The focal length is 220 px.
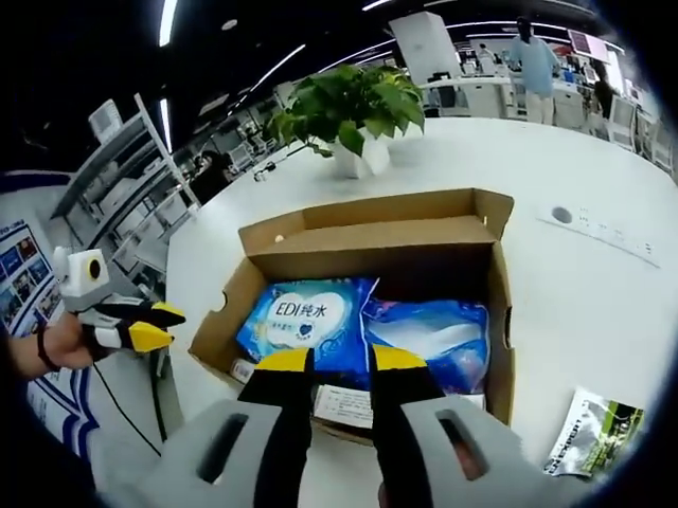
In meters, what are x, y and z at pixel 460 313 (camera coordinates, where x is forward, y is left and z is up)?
(0.156, -0.097, -0.051)

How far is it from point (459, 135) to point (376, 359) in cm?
71.7

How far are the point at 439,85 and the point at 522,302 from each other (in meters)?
3.56

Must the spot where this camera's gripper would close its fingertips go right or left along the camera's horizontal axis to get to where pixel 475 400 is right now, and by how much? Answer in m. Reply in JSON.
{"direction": "right", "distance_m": 0.072}

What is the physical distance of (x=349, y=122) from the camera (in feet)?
1.23

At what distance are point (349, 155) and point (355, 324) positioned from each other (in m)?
0.41

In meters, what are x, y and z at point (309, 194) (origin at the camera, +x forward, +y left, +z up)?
(0.603, 0.083, 0.156)

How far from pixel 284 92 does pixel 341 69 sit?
6.11 metres

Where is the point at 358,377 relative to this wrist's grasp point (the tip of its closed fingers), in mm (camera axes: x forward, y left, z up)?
(30, -4, -46)

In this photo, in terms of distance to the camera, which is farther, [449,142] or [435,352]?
[449,142]

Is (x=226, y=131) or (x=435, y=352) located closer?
(x=435, y=352)

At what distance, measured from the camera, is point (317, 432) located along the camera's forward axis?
16.6 centimetres

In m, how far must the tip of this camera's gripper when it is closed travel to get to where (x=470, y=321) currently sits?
0.09

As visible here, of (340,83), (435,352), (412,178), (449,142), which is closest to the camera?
(435,352)

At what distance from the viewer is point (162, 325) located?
19.3 cm

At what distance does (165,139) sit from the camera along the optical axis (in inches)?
153.79

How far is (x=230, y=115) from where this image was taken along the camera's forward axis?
4710 mm

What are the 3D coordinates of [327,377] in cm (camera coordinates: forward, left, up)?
(17.3, 1.1, -11.1)

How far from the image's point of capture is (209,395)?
0.23 metres

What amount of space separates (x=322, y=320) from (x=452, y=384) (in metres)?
0.14

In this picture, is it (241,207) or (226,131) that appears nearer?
(241,207)

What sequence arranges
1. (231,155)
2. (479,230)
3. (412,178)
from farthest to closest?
(231,155) → (412,178) → (479,230)

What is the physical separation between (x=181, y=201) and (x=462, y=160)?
2190 mm

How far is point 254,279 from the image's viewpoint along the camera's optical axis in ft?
0.94

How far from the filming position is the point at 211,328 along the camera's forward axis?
0.23 meters

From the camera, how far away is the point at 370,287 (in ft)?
0.70

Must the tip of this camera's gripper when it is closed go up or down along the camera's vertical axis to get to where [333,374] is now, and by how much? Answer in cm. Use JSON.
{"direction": "down", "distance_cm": 5.1}
